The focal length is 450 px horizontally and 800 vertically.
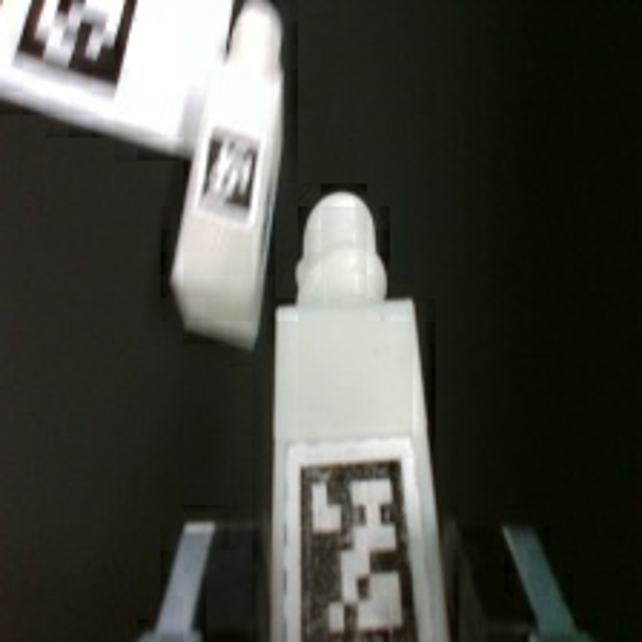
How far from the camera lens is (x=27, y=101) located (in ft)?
0.687

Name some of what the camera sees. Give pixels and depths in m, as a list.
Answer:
- black table (531, 173): 0.234 m

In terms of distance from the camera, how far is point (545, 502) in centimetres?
20.4

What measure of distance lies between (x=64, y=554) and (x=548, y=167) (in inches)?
9.64

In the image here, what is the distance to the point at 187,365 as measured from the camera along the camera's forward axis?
7.73 inches

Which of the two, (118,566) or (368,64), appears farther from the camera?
(368,64)

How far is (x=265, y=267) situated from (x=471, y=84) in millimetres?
123

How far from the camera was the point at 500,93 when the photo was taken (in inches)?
9.47

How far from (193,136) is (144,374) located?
0.067 m

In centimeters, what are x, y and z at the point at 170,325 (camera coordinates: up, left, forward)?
(-0.2, 6.8, 19.9)

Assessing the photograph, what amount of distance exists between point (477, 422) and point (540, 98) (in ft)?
0.358

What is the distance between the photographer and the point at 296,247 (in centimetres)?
21.2

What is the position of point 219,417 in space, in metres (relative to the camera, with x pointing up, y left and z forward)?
(-0.024, 0.046, 0.194)

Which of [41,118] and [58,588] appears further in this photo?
[41,118]

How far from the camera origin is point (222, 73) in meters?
0.192

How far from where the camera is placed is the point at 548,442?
0.209m

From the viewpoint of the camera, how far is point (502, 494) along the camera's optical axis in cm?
20.2

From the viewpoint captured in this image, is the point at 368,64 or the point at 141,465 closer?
the point at 141,465
